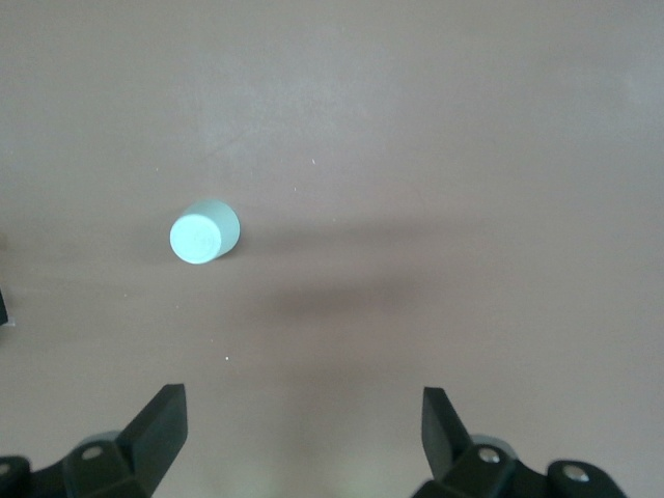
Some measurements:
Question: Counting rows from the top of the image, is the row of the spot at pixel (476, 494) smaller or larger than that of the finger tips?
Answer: larger

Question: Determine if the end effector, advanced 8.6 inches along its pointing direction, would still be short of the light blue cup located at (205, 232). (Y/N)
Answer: Y

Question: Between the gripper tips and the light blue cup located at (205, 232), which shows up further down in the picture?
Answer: the gripper tips

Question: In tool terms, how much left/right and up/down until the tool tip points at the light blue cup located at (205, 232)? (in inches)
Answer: left 5.1 and up 1.8

